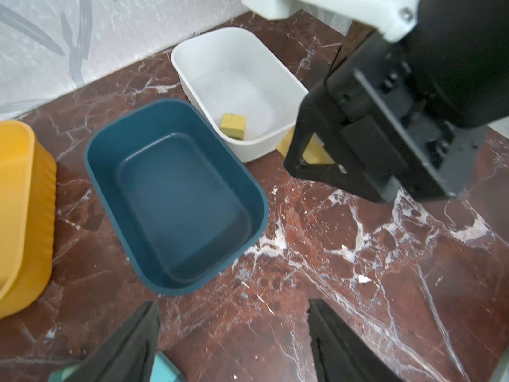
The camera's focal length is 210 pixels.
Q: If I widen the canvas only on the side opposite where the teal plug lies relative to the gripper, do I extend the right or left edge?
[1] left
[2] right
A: [2]
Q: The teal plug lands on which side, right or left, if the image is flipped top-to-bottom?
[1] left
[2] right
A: [1]
